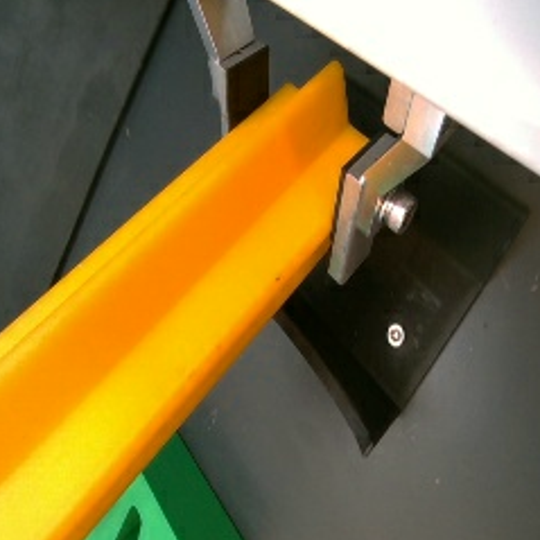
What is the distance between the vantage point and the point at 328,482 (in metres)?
0.23

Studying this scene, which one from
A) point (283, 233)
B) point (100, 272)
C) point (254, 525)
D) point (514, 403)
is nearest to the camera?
point (100, 272)

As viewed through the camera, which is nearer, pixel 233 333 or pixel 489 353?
pixel 233 333

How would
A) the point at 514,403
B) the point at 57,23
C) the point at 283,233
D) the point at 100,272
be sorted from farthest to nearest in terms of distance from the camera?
the point at 57,23
the point at 514,403
the point at 283,233
the point at 100,272

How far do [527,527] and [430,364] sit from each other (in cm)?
7.4

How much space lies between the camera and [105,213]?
366 millimetres

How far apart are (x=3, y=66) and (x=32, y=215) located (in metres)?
0.11

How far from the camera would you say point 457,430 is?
197mm

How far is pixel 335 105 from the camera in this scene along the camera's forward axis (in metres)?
0.14

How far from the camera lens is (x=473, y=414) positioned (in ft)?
0.64

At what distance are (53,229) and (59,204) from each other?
2.3 centimetres

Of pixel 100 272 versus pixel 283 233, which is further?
pixel 283 233

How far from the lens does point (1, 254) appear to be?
1.226 feet

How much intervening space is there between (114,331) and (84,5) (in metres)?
0.31

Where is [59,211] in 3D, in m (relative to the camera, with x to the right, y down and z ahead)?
(-0.223, -0.047, 0.373)

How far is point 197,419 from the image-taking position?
0.29m

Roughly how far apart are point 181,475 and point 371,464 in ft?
0.46

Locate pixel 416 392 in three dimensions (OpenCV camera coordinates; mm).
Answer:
(87, 54, 209)

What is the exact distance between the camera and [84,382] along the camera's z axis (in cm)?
10.9

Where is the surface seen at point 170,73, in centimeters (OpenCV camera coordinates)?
(-9.4, -14.0, 33.5)

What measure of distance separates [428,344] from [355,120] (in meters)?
0.11

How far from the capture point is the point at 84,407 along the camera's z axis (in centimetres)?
10.8

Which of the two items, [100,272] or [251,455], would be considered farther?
[251,455]
